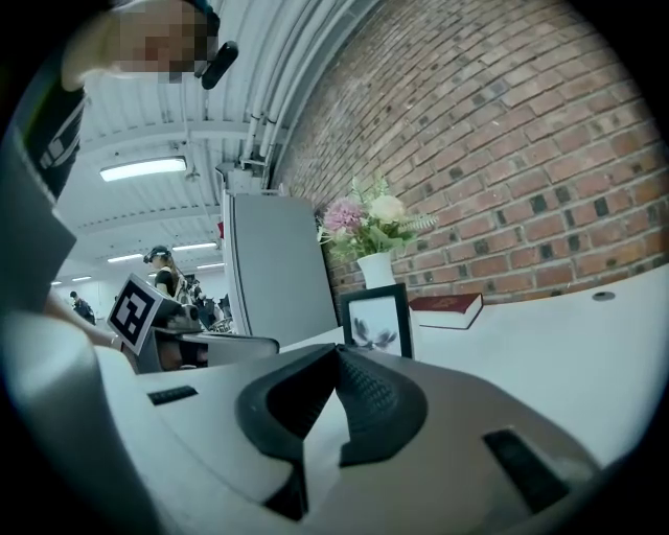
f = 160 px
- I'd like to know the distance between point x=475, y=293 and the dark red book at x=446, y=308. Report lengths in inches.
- Approximately 5.8 in.
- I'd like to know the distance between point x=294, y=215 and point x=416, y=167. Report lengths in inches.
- Approximately 28.5 in.
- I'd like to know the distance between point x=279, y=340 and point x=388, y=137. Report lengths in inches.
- Approximately 42.9 in.
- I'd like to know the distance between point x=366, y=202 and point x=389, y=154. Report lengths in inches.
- Approximately 21.1 in.
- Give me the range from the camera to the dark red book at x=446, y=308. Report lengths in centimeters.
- Approximately 33.4 cm.
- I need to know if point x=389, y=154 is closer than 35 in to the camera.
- Yes.
